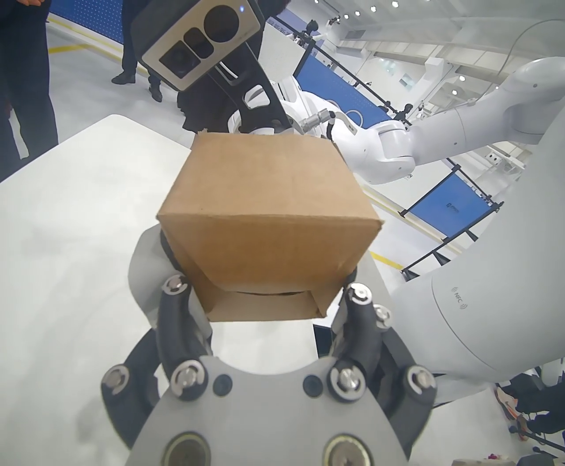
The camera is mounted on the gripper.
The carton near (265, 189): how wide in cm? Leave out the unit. 7.7
